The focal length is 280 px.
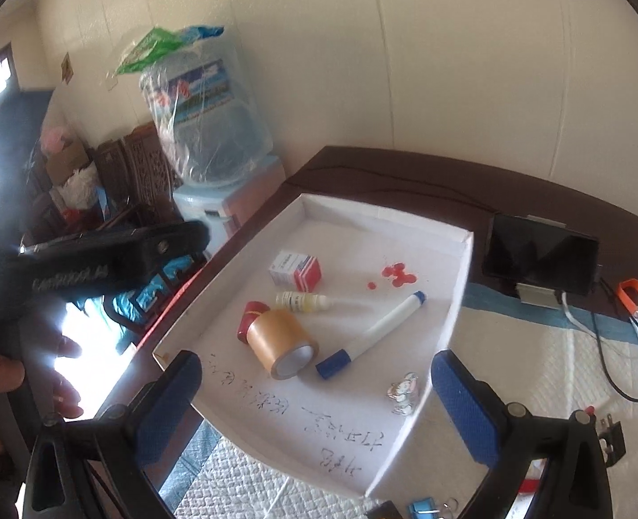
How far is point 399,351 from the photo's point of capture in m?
0.245

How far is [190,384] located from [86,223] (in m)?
2.027

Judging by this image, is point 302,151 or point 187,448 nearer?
point 187,448

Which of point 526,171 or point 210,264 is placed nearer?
point 210,264

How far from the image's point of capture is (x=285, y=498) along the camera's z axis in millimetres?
161

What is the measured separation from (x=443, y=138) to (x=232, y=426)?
0.639 meters

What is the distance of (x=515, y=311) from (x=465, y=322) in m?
0.067

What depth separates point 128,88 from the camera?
0.855 meters

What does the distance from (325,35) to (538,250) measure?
0.593 m

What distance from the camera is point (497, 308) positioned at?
0.254 metres

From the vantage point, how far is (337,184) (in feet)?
1.598

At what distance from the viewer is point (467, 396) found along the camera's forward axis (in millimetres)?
74

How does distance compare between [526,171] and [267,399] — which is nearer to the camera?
[267,399]

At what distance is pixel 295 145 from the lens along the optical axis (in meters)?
0.731

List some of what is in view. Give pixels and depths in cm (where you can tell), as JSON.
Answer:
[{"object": "tape roll", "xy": [281, 342], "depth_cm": 22.0}, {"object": "box", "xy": [297, 270], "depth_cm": 29.9}, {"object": "blue binder clip", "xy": [426, 515]}, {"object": "quilted mat", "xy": [541, 370], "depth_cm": 19.0}]

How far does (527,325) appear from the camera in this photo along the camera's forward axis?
0.752 ft

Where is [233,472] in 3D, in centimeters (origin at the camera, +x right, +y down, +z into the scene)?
(-7.6, 18.7, 18.0)

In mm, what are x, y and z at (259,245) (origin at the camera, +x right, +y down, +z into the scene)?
(-77, -19, 353)
